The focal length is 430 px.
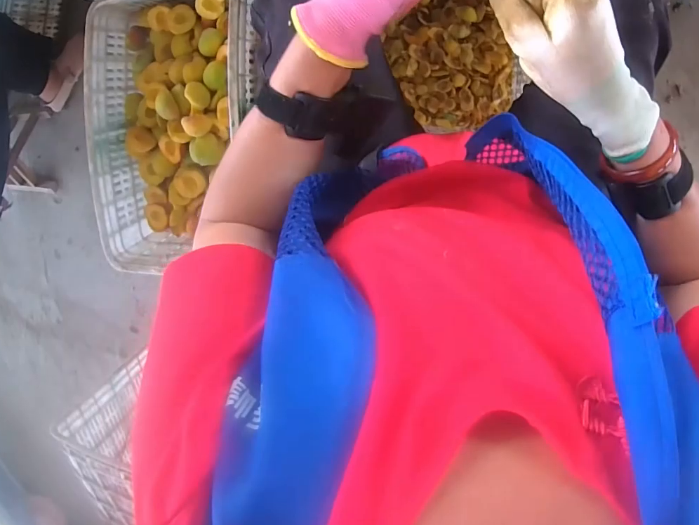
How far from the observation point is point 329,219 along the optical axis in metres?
0.34

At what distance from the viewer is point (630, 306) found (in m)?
0.17

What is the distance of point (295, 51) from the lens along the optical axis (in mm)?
283

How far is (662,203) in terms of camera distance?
253mm

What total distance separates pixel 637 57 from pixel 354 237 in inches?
14.77

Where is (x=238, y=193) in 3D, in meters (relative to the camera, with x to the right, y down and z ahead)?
(-0.090, -0.051, 0.334)

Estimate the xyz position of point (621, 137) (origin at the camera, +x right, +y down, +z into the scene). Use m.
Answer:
(0.179, -0.081, 0.236)

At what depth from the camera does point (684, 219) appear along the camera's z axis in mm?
255

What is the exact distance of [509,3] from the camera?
218 mm

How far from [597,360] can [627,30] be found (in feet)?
1.24

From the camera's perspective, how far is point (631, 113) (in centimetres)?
22.5

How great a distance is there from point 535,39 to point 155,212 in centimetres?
85.0

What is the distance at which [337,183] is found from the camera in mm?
342

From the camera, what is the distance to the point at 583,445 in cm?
16.0

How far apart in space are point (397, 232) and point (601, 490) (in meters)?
0.19

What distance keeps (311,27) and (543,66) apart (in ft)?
0.52

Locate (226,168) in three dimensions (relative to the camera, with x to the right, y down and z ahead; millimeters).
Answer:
(-102, -71, 333)
